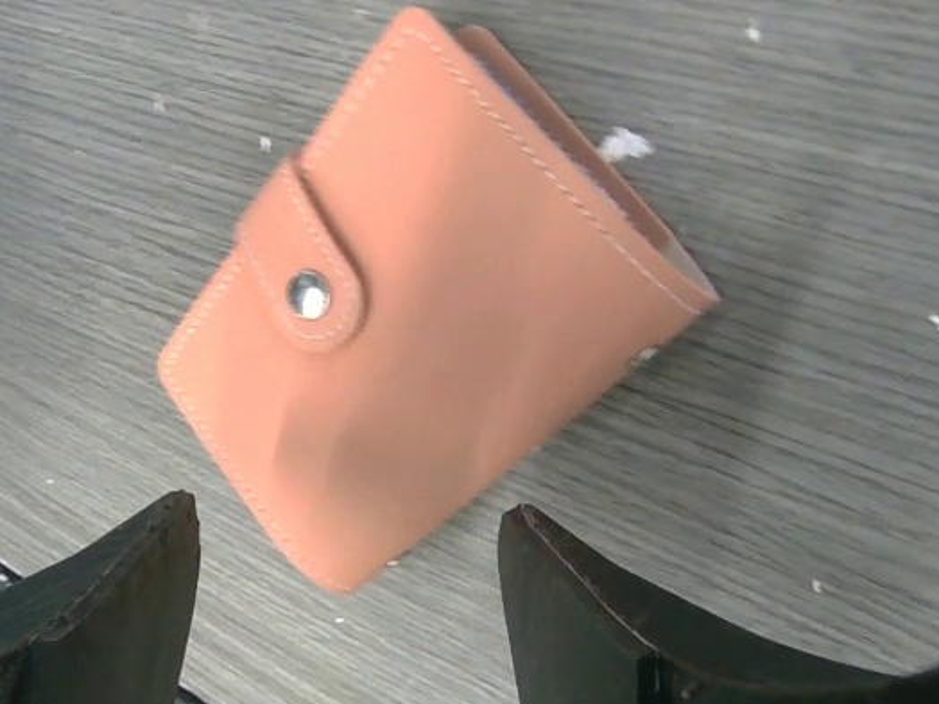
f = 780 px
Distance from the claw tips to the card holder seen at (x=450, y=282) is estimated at 0.049m.
